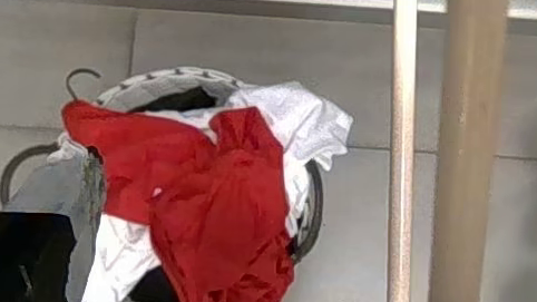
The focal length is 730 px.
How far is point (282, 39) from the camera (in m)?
1.306
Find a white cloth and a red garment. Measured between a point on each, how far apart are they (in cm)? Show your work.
White cloth: at (308, 122), depth ≈ 94.5 cm
Red garment: at (194, 188), depth ≈ 89.8 cm
Offset across the image ≈ 16.4 cm
Depth offset = 94.5 - 89.8 = 4.7 cm
Total distance = √(offset across the image² + depth offset²) = √(16.4² + 4.7²) = 17.1 cm
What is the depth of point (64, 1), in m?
1.304
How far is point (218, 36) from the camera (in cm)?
130.4
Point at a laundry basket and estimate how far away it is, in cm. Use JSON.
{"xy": [179, 88], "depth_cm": 98.7}
